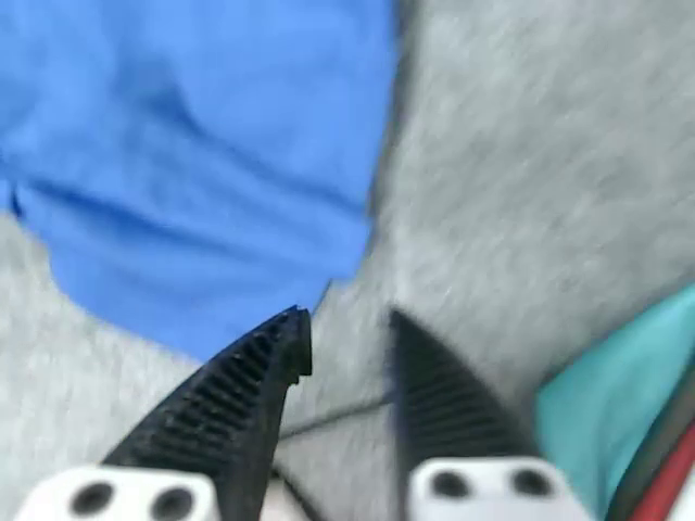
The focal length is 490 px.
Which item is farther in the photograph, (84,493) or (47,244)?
(47,244)

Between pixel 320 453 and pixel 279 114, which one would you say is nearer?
pixel 279 114

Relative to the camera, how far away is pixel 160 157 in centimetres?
17.8

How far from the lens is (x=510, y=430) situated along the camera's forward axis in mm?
87

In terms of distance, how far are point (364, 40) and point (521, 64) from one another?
0.053m

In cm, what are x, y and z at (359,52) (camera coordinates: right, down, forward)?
(0.6, -6.8, 16.6)

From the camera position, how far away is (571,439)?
0.188 metres

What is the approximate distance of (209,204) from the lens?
18.3 cm

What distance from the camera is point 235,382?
0.334 feet

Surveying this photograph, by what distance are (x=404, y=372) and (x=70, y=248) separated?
146 millimetres

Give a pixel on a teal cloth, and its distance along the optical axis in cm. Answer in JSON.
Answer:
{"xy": [614, 380], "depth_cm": 18.6}

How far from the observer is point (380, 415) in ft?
0.675

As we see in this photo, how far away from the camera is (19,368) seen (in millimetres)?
204

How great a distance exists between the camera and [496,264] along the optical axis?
0.187 meters

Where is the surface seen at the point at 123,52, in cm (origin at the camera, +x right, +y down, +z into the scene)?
(-7.4, -6.8, 16.9)

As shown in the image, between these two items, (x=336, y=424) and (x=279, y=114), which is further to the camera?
(x=336, y=424)

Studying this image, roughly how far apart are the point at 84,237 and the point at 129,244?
0.017 metres

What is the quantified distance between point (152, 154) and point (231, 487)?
13.3 centimetres
